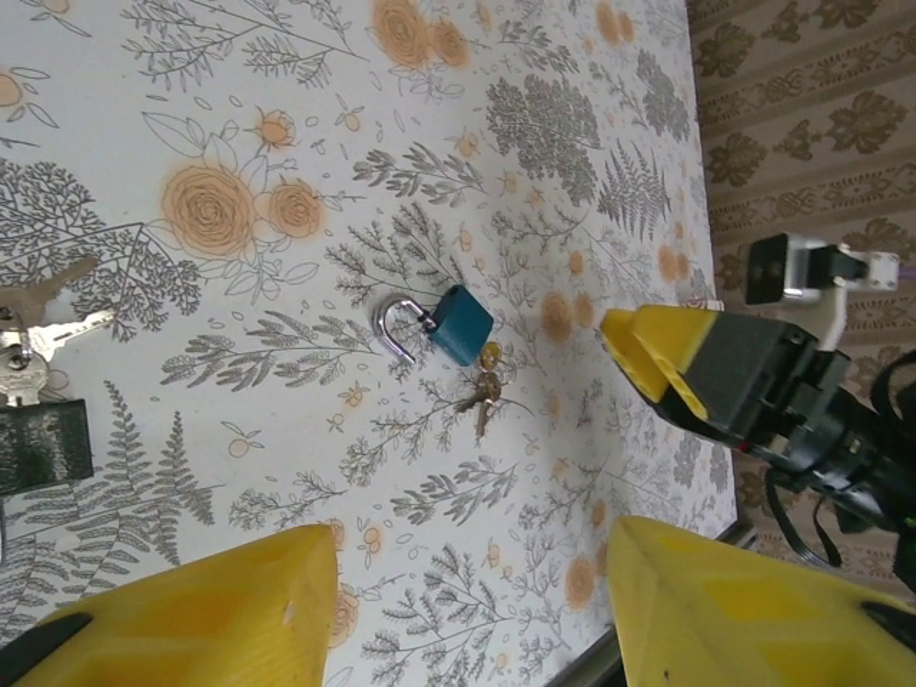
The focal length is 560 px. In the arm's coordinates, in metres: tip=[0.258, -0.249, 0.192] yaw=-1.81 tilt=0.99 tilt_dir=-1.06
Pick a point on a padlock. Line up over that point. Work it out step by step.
Padlock: at (460, 325)
Spot straight below the gripper: (133, 486)
Error right in the image ≈ 0.163 m
Error up in the image ≈ 0.080 m
Image right, in the arm's axes = (cos(yaw), sin(yaw)) = (cos(-1.81), sin(-1.81)) = (-0.237, -0.972)
Image up, in the arm's axes = (-sin(yaw), cos(yaw)) = (0.972, -0.237)
Move = error right × image right + error up × image up = 0.163 × (-0.237, -0.972) + 0.080 × (0.972, -0.237) = (0.039, -0.177) m
Target = tip + move = (0.258, -0.249) + (0.039, -0.177) = (0.297, -0.426) m
Length of the move = √(0.039² + (-0.177)²) = 0.181 m
Already lined up (within 0.02 m)? 0.181 ≥ 0.02, so no
